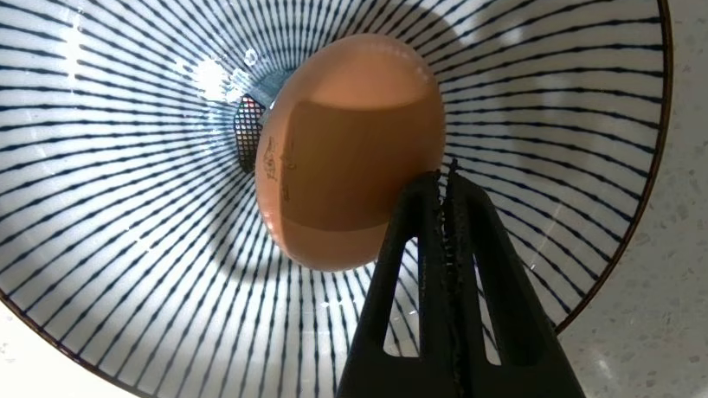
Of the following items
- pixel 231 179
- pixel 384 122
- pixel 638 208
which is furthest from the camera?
pixel 231 179

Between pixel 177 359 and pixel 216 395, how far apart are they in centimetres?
1.6

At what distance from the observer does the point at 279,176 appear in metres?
0.12

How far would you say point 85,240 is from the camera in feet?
0.54

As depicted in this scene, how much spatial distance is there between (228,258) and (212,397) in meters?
0.04

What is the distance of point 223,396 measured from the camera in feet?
0.56

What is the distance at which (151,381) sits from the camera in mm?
167

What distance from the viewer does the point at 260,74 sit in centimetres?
15.6

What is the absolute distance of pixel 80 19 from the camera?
0.482 feet

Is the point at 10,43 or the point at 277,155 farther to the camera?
the point at 10,43

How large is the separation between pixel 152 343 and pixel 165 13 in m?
0.10

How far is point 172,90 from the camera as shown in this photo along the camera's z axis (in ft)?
0.51

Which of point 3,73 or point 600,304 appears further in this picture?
point 600,304

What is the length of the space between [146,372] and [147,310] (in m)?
0.02

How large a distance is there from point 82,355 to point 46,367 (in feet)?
0.18

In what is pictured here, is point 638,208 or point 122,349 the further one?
point 122,349

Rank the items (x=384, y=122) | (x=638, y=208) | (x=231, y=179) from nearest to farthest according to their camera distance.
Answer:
(x=384, y=122) → (x=638, y=208) → (x=231, y=179)

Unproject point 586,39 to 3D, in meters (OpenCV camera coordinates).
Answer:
(0.060, -0.041, 0.142)

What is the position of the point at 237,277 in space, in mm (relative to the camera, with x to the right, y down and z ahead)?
(-36, 24, 174)

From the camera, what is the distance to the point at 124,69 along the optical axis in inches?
6.01

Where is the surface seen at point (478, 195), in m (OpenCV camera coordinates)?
(0.026, -0.001, 0.116)

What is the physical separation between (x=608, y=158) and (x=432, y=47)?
0.06 metres

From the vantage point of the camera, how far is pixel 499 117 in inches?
6.16
